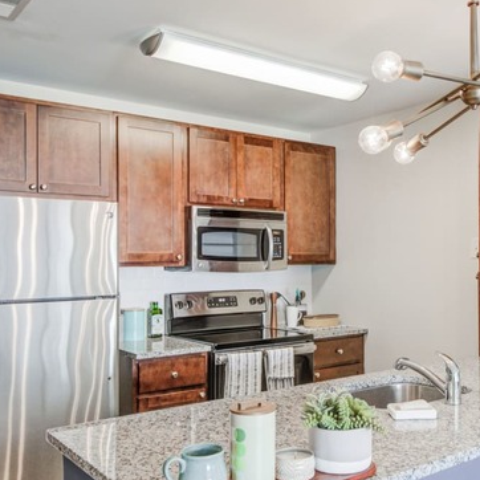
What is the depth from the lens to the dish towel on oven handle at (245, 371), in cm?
339.3
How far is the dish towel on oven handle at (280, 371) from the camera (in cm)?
358.0
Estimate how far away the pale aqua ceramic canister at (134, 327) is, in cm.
345.3
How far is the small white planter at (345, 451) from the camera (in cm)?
122.9
